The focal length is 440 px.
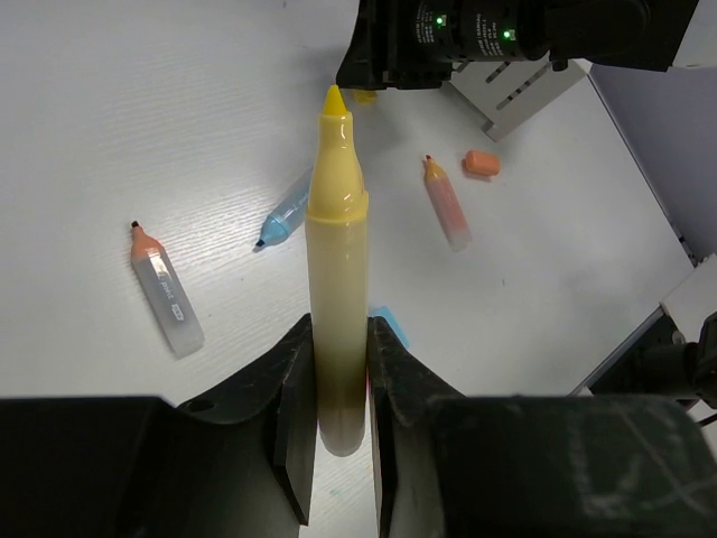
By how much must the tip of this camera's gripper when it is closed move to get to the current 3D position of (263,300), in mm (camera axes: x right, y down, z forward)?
(-73, 4, 204)

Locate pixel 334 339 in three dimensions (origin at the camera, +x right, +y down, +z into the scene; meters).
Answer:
(-0.007, 0.016, 0.109)

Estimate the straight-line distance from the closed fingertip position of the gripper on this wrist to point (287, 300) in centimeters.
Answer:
22.1

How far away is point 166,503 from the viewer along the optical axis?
3.2 cm

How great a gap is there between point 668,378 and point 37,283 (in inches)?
23.64

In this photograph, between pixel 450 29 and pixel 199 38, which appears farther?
pixel 199 38

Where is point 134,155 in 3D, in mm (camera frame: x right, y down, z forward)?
(-177, -93, 339)

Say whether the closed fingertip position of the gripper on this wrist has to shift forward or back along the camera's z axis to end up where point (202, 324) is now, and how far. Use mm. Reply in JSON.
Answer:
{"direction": "forward", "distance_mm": 179}

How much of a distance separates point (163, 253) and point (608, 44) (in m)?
0.321

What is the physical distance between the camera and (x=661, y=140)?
0.680 metres

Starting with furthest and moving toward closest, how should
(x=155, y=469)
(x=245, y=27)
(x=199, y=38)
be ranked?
1. (x=245, y=27)
2. (x=199, y=38)
3. (x=155, y=469)

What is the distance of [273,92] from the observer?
0.411 m

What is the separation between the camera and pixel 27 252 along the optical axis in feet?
0.954

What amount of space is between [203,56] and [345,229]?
0.375m

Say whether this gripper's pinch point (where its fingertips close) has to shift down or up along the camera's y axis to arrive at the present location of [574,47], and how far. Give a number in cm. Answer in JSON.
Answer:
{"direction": "up", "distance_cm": 15.4}

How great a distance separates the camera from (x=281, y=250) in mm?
372

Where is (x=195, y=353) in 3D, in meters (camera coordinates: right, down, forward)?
(-0.122, 0.057, 0.321)

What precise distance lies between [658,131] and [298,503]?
2.675 feet

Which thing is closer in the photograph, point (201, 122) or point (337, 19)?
point (201, 122)

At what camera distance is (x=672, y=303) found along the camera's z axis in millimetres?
603

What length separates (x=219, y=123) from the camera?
1.239 ft

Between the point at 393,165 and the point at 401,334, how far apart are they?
6.95 inches

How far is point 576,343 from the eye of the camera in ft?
1.646

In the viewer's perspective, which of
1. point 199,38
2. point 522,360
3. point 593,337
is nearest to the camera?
point 199,38

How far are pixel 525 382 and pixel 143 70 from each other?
46.0 centimetres

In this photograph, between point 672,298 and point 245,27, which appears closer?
point 245,27

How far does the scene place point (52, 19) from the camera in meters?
0.339
